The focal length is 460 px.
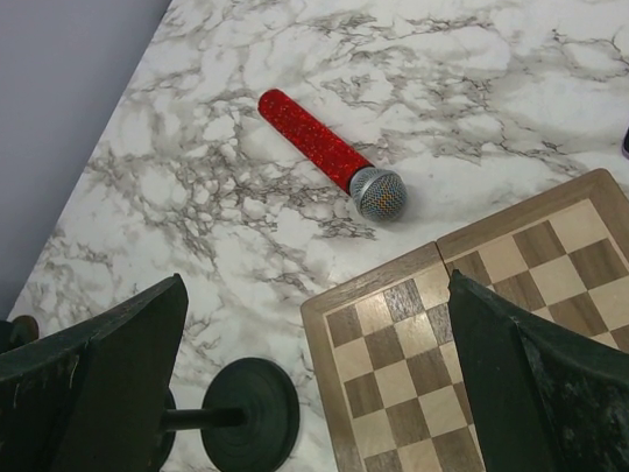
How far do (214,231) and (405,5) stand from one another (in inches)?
13.86

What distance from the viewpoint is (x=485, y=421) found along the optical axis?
10.9 cm

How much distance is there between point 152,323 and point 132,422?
25 mm

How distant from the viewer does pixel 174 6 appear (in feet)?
2.572

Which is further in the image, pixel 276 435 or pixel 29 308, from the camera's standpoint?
pixel 29 308

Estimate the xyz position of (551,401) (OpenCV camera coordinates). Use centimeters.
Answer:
(3.9, 2.7, 7.3)

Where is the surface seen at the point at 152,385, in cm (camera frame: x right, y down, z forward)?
(-4.3, 4.0, 12.5)

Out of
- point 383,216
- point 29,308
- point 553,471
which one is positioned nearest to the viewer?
point 553,471

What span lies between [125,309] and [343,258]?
35.3cm

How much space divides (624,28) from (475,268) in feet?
0.844

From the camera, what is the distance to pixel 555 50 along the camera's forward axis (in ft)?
1.358

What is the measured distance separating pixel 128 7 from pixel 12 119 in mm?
272

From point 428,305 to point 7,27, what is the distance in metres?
0.711

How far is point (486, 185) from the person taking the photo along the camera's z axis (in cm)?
40.8

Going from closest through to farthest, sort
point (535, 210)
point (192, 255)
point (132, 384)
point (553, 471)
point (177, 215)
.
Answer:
point (553, 471)
point (132, 384)
point (535, 210)
point (192, 255)
point (177, 215)

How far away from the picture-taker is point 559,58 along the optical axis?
1.343 ft

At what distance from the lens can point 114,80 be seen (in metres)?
0.806

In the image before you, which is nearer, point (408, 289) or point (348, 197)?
point (408, 289)

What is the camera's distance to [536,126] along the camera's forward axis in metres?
0.401

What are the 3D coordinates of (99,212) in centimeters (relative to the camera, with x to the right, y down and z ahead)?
(-32.3, -3.5, 69.9)

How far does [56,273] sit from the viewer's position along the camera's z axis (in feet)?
2.321

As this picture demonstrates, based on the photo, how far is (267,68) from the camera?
0.611m

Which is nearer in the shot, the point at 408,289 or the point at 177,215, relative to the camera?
the point at 408,289
